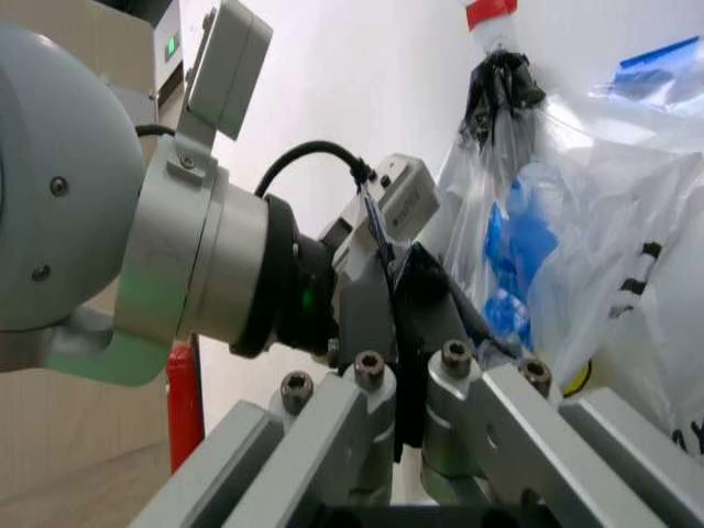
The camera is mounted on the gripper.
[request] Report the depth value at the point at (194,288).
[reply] Somewhere near 6.3 in.
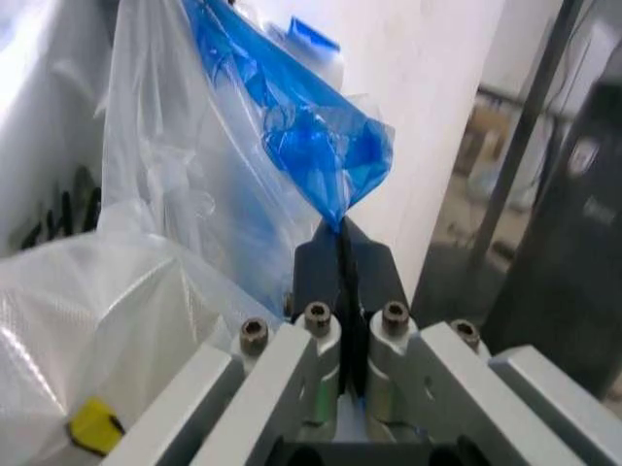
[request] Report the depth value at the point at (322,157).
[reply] Somewhere near 5.1 in.
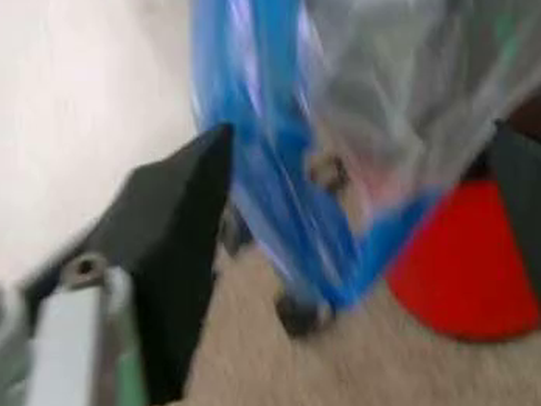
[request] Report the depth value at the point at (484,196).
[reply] Somewhere near 11.7 in.
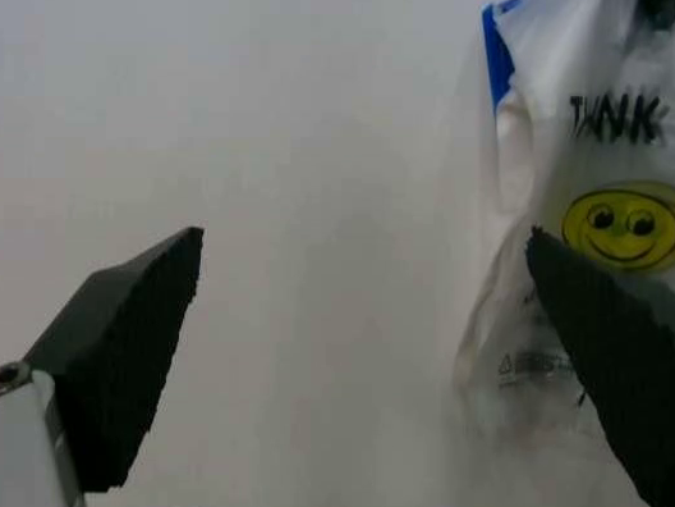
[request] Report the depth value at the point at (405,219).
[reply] Somewhere near 17.5 in.
